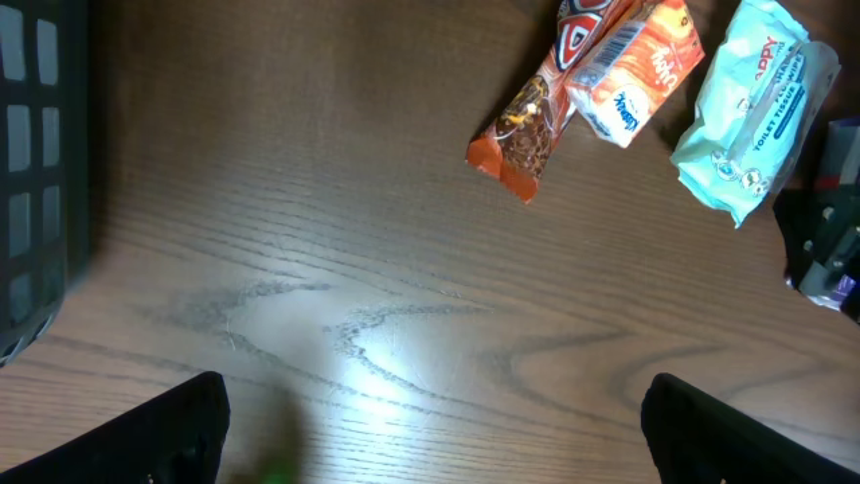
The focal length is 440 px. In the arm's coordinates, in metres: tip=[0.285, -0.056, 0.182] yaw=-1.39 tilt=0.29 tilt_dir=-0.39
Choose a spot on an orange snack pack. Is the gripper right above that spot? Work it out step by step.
Orange snack pack: pixel (637, 66)
Where the gripper would land: (384, 230)
Error right in the picture: about 0.136 m
Error up in the picture: about 0.098 m
Picture right, in the arm's axes = (cos(yaw), sin(yaw)) = (cos(-1.39), sin(-1.39)) = (0.180, -0.984)
Picture up, in the arm's axes = (-sin(yaw), cos(yaw)) = (0.984, 0.180)
Move = error right * picture right + error up * picture up = 0.136 * (0.180, -0.984) + 0.098 * (0.984, 0.180) = (0.121, -0.116) m
Goal = tip + move = (0.285, -0.056) + (0.121, -0.116) = (0.406, -0.172) m
Distance to move = sqrt(0.121^2 + (-0.116)^2) = 0.168 m
Lined up (within 0.02 m)? 0.168 >= 0.02, so no
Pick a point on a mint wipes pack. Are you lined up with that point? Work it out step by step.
Mint wipes pack: pixel (774, 69)
Where the gripper would land: (384, 230)
Error right in the picture: about 0.223 m
Error up in the picture: about 0.101 m
Picture right, in the arm's axes = (cos(yaw), sin(yaw)) = (cos(-1.39), sin(-1.39)) = (0.180, -0.984)
Picture up, in the arm's axes = (-sin(yaw), cos(yaw)) = (0.984, 0.180)
Move = error right * picture right + error up * picture up = 0.223 * (0.180, -0.984) + 0.101 * (0.984, 0.180) = (0.140, -0.201) m
Goal = tip + move = (0.285, -0.056) + (0.140, -0.201) = (0.425, -0.257) m
Distance to move = sqrt(0.140^2 + (-0.201)^2) = 0.245 m
Lined up (within 0.02 m)? 0.245 >= 0.02, so no
